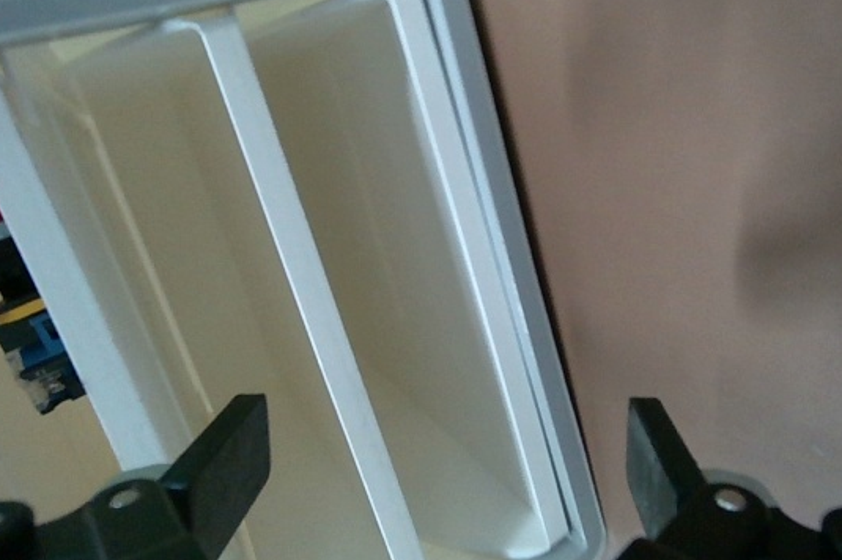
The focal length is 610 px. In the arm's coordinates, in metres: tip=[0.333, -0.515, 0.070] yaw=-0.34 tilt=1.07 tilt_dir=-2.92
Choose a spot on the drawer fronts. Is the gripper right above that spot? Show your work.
Drawer fronts: at (318, 335)
Spot straight below the gripper: (658, 314)
Error right in the image ~ -0.060 m
Error up in the image ~ -0.005 m
Image right, in the arm's axes = (cos(yaw), sin(yaw)) = (cos(-0.34), sin(-0.34)) = (0.943, -0.333)
Image up, in the arm's axes = (-sin(yaw), cos(yaw)) = (0.333, 0.943)
Move = error right * image right + error up * image up = -0.060 * (0.943, -0.333) + (-0.005) * (0.333, 0.943) = (-0.058, 0.015) m
Target = tip + move = (0.333, -0.515) + (-0.058, 0.015) = (0.275, -0.500) m
Distance to move = sqrt((-0.058)**2 + 0.015**2) = 0.060 m
Lined up (within 0.02 m)? 0.060 >= 0.02, so no
